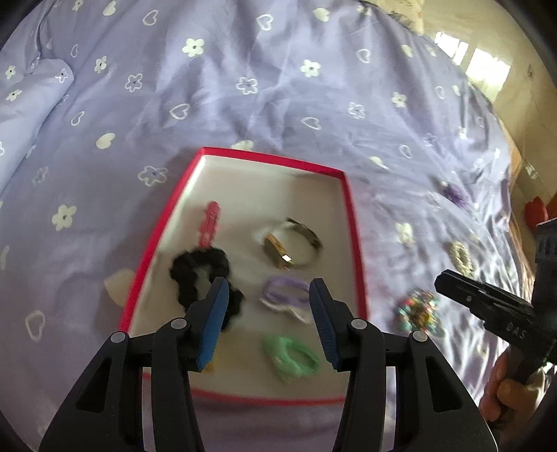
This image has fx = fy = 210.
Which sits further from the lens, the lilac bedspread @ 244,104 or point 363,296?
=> It's the lilac bedspread @ 244,104.
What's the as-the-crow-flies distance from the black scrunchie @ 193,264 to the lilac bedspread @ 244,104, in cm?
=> It's about 30.7 cm.
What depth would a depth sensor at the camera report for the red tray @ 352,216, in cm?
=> Depth: 24.6 cm.
